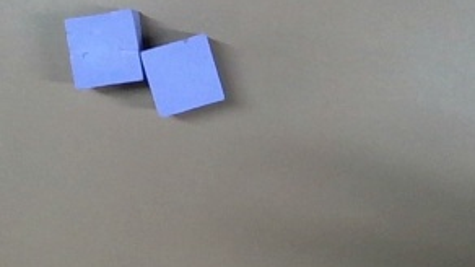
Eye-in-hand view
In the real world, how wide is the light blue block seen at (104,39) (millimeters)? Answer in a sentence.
For the light blue block seen at (104,39), the width is 60 millimeters.
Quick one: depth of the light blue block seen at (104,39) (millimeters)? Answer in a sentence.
Seen from the camera, the light blue block seen at (104,39) lies at a depth of 537 millimeters.
